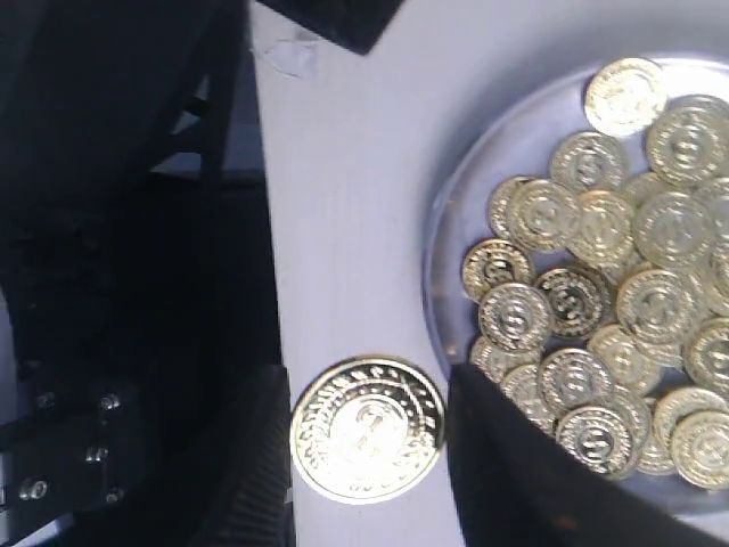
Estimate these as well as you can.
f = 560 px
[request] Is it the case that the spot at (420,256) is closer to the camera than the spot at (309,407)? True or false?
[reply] false
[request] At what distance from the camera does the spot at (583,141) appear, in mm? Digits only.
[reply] 262
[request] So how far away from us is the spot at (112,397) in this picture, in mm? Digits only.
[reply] 307
